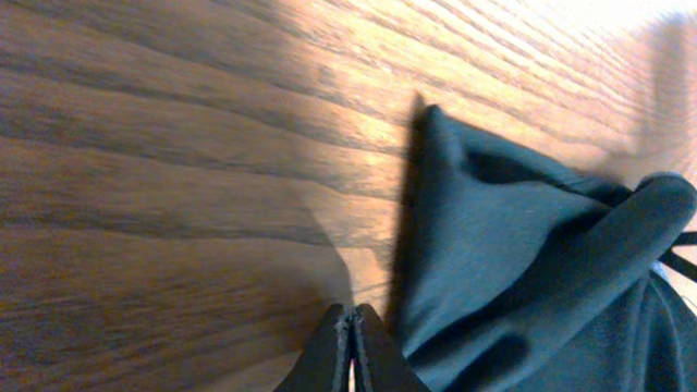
How far back from the lens is the surface at (280, 39)?
Maybe 83 mm.
How far back from the lens is the surface at (200, 232)?
Maybe 75 mm.
How far back from the lens is the surface at (577, 290)?
Maybe 150 mm.
How far back from the lens is the surface at (292, 339)?
Maybe 91 mm.
How far back from the lens is the surface at (504, 71)?
Maybe 144 mm.
How far back from the lens is the surface at (452, 292)?
Maybe 121 mm.
